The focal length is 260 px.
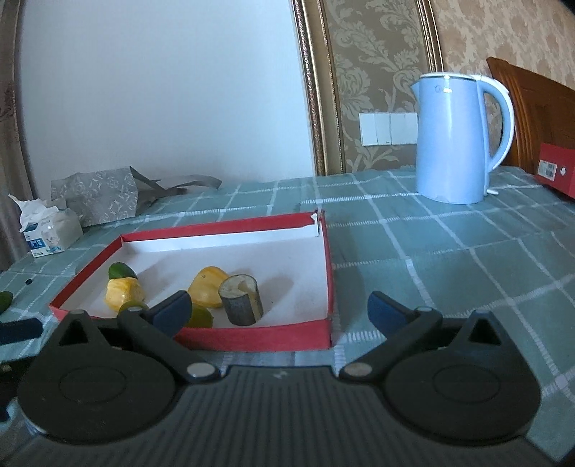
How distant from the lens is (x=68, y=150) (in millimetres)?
801

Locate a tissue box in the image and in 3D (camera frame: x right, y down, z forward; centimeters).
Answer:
[50,234], at (-49.5, 1.3, 42.3)

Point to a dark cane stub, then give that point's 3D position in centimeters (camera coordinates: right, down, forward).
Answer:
(240, 300), at (-3.2, 6.0, 21.7)

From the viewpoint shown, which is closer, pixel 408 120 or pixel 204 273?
pixel 204 273

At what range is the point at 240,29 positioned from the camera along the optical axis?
63.8 centimetres

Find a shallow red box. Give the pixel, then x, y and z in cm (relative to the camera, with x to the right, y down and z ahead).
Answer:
[251, 338], at (-2.1, 8.2, 18.7)

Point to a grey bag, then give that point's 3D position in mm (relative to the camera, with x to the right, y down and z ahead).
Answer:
[96,200], at (-438, -65, 536)

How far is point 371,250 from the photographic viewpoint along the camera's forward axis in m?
0.32

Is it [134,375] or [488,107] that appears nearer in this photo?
[134,375]

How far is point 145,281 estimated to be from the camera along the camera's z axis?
310 millimetres

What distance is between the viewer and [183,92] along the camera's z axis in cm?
72.4

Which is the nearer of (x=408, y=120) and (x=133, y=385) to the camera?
(x=133, y=385)

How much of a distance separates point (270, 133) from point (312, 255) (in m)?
0.56

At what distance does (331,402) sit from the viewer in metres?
0.05

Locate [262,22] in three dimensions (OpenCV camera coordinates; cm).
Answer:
(-4.9, -61.3, 62.7)

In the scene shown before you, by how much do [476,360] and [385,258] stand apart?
25.7 cm

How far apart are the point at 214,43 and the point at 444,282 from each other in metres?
0.83

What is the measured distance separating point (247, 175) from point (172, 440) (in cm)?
82.2

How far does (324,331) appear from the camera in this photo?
0.595ft

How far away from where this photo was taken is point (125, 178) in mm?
527

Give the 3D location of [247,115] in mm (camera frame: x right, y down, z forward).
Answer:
(-94, -337, 750)

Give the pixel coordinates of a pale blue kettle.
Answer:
[456,143]
